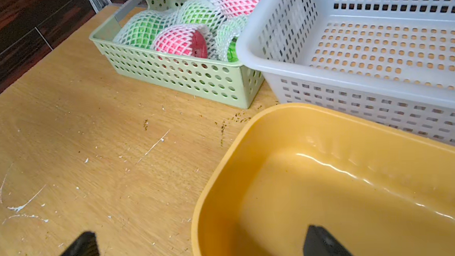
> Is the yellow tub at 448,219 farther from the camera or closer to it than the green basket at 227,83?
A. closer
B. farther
A
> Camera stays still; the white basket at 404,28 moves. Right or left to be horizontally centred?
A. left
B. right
A
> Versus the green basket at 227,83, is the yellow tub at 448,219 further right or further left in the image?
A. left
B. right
B
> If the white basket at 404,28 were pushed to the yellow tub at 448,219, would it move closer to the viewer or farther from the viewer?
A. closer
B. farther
A
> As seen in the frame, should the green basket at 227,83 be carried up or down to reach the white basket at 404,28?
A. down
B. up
B
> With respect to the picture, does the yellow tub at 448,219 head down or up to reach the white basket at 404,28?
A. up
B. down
A
